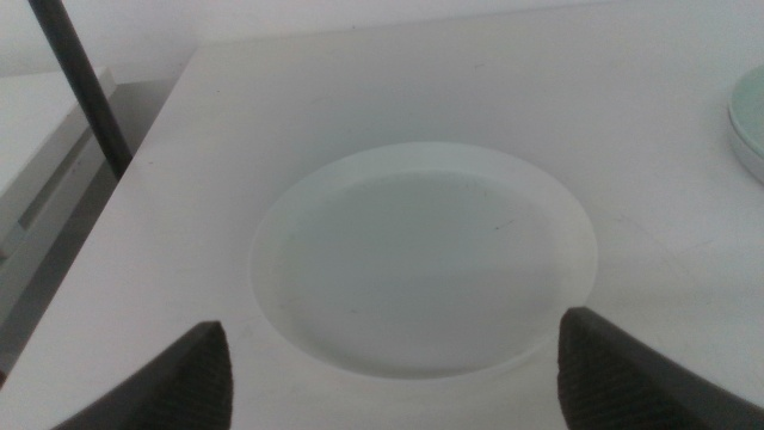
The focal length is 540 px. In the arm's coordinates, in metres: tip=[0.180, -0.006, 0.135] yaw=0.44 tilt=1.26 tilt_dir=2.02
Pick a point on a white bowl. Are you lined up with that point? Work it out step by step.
White bowl: pixel (424, 257)
Spot straight below the gripper: below the picture
Error right in the picture ≈ 0.014 m
Error up in the picture ≈ 0.152 m
Picture right, in the arm's axes = (cos(yaw), sin(yaw)) = (cos(0.44), sin(0.44)) = (0.905, 0.426)
Picture up, in the arm's axes = (-sin(yaw), cos(yaw)) = (-0.426, 0.905)
Move = error right × picture right + error up × picture up = 0.014 × (0.905, 0.426) + 0.152 × (-0.426, 0.905) = (-0.052, 0.144) m
Target = tip + move = (0.180, -0.006) + (-0.052, 0.144) = (0.128, 0.138) m
Distance to move = √((-0.052)² + 0.144²) = 0.153 m
Lined up (within 0.02 m)? 0.153 ≥ 0.02, so no
